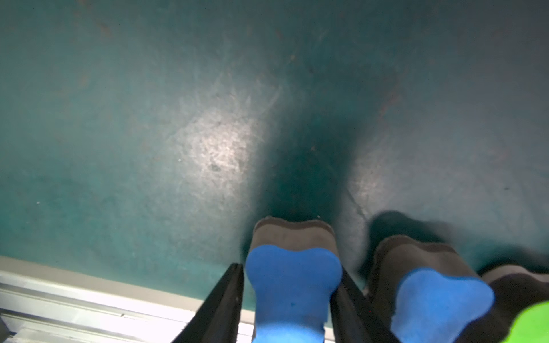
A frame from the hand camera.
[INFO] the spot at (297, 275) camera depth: 3.1 inches.
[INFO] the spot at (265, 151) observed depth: 3.1 inches.
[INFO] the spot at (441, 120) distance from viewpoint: 2.8 inches.
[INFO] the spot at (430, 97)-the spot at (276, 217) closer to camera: The spot at (430, 97).
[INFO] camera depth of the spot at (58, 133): 3.3 inches.
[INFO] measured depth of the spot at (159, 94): 2.9 inches.
